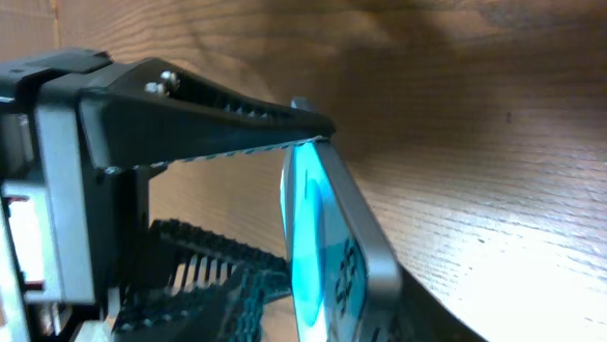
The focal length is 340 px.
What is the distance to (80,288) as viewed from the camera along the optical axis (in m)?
0.102

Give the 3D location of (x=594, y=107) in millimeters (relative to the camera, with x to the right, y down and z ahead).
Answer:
(109, -24, 125)

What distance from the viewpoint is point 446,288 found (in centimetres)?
17.4

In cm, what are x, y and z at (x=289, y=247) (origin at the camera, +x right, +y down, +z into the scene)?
(-0.6, 3.5, 15.4)

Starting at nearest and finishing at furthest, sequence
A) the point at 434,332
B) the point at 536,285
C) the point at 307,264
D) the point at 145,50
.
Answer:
the point at 434,332, the point at 307,264, the point at 536,285, the point at 145,50

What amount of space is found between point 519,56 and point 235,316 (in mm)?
147

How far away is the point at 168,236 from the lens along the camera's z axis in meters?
0.162

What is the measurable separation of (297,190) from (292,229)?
0.064 feet

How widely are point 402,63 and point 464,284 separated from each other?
0.116m

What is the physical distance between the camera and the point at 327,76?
208mm

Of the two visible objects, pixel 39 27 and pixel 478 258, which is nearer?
pixel 478 258

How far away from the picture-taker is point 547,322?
145mm

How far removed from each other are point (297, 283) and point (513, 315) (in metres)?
0.102

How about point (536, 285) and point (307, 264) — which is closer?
point (307, 264)

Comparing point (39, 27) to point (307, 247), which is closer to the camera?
point (307, 247)

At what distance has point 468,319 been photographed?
0.168 m

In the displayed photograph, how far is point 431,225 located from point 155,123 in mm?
142

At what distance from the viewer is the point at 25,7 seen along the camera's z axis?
599 millimetres

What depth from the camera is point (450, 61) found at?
6.22 inches

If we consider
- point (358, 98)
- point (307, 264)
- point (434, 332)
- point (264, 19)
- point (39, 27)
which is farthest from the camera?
point (39, 27)

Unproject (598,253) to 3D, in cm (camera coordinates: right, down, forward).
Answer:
(11.4, 3.2, 13.0)

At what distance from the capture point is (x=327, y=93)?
0.210 m

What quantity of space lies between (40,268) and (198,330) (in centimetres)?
6.6
